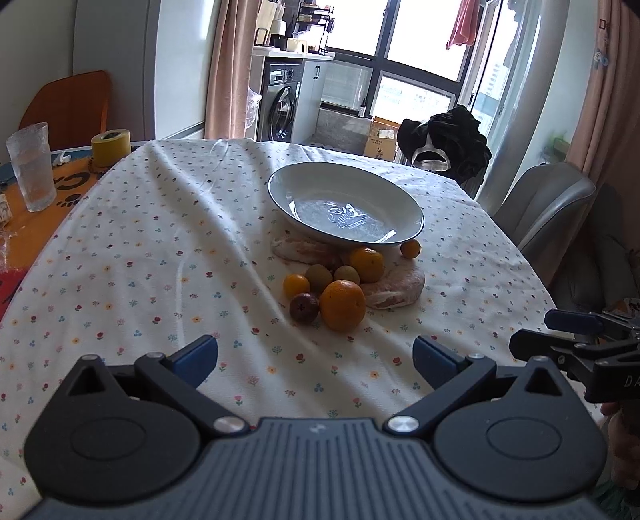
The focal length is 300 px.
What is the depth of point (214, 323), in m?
0.239
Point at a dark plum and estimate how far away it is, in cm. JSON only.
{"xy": [304, 307], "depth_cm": 24.7}
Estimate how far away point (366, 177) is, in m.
0.443
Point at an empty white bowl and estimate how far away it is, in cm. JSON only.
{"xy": [306, 181], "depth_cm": 41.9}
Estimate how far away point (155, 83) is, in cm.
74.2
